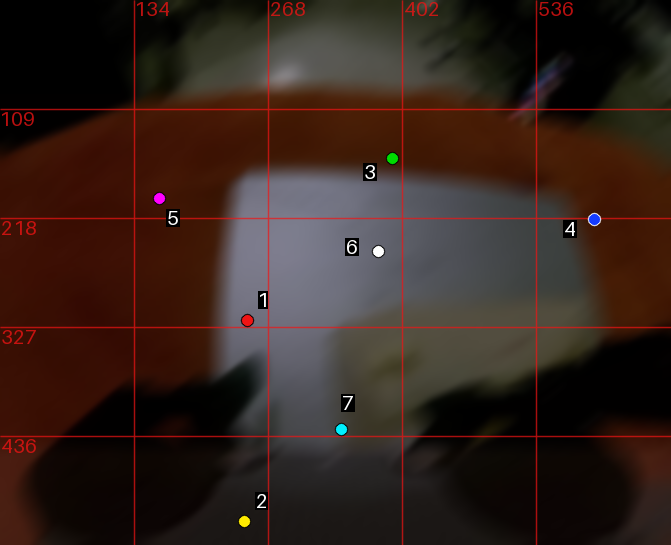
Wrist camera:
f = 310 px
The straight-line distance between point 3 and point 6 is 5.6 inches.
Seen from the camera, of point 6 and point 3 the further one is point 3.
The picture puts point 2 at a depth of 1.5 inches.
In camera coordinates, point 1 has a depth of 8.4 inches.
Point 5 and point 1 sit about 7.2 inches from each other.
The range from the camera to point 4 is 12.7 inches.
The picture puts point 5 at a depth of 11.1 inches.
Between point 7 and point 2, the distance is 6.5 inches.
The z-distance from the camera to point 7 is 7.6 inches.
